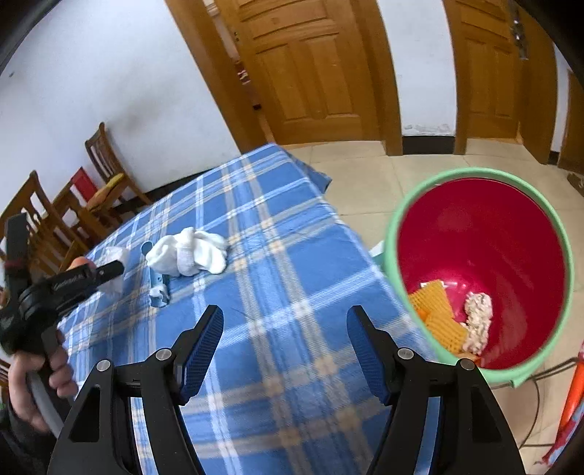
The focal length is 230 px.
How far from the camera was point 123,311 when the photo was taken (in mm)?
219

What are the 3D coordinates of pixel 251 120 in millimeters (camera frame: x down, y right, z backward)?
(-828, -226, -1260)

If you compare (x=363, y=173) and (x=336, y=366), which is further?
(x=363, y=173)

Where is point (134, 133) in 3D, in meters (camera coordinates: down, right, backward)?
(-0.852, -1.118, -1.205)

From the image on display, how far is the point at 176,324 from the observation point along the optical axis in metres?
0.185

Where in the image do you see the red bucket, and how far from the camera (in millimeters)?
[475,227], 248 millimeters

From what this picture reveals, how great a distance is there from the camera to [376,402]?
104 millimetres

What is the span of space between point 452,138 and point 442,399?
1436mm

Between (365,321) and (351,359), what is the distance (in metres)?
0.050

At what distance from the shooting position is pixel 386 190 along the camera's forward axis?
3.259 feet

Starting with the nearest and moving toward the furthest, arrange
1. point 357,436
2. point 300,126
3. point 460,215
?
1. point 357,436
2. point 460,215
3. point 300,126

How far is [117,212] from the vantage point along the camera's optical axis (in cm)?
175.2

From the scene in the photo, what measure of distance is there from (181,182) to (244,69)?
98.2 cm

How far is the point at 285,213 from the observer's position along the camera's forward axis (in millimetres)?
233

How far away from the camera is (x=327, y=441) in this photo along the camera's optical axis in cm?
9.7

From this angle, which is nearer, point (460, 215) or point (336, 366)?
point (336, 366)

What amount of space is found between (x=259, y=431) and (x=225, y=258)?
0.512 feet

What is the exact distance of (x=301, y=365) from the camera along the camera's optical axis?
5.30 inches
